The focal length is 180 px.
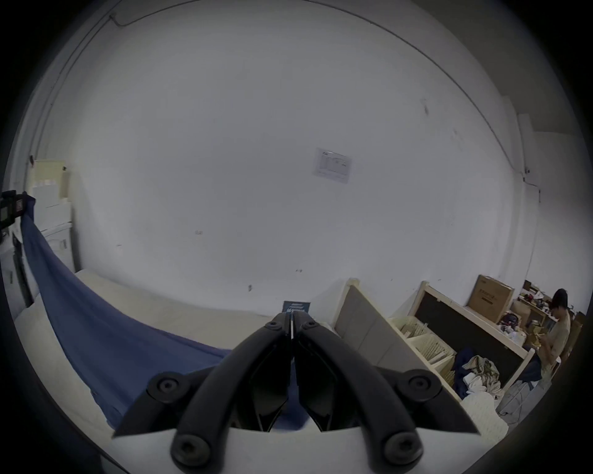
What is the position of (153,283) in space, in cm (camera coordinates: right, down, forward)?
(-93.5, 29.8, 87.7)

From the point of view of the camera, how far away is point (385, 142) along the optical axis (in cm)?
93.7

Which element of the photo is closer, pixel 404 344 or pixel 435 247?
pixel 404 344

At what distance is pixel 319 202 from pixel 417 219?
0.78 meters

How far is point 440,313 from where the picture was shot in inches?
40.47

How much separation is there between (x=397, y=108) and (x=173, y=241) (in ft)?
5.62

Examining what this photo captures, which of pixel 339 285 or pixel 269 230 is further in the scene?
pixel 339 285

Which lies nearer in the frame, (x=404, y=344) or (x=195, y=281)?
(x=404, y=344)

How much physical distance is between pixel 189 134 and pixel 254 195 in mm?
531

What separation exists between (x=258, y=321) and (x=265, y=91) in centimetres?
133.9

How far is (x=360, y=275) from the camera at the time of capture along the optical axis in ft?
3.64

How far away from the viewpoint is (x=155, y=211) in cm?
80.2

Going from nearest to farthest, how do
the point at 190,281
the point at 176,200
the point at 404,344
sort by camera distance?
the point at 404,344
the point at 176,200
the point at 190,281

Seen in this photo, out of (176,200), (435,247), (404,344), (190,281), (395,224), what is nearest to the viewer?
(404,344)

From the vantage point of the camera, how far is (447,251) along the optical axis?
1256mm

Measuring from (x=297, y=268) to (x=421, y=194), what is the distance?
1048 millimetres

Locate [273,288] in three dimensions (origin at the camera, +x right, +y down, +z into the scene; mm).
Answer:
(-143, 311, 1026)

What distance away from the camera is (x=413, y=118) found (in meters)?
0.92

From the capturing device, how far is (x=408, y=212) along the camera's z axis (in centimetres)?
107.7

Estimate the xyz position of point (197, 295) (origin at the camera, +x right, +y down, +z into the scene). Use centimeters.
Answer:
(-62.0, 36.1, 94.7)

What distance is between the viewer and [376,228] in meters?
1.05

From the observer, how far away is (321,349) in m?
0.07

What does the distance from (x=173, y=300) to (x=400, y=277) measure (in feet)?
5.29
